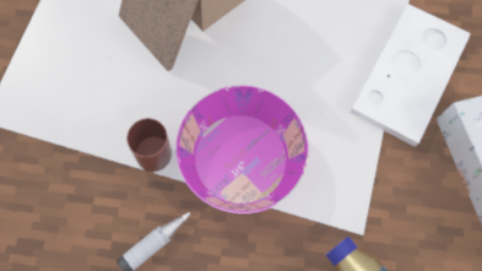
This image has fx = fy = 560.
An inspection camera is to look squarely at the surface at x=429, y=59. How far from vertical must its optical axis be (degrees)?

0

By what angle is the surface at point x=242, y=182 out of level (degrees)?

0

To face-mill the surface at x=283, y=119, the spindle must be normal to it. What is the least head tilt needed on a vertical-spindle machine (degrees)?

69

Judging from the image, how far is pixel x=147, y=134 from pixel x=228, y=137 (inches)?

4

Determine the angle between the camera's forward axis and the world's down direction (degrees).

18

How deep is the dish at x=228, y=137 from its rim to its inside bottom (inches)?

2

